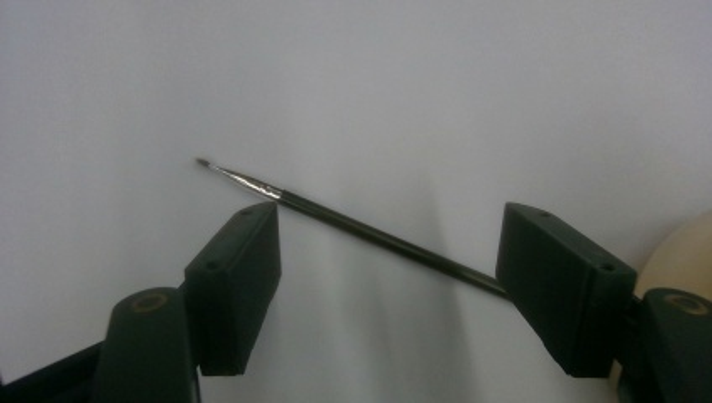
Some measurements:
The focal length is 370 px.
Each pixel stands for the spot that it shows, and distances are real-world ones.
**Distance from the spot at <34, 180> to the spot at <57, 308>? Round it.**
5 centimeters.

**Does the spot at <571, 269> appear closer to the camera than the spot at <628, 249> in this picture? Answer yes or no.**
Yes.

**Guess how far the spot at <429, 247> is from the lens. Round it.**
14 centimeters.

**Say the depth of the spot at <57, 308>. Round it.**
13 centimeters.

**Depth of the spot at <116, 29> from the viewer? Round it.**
15 centimeters.

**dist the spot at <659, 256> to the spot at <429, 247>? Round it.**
8 centimeters.

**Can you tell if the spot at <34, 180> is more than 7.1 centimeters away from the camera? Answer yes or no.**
Yes.

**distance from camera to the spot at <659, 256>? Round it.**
13 centimeters.

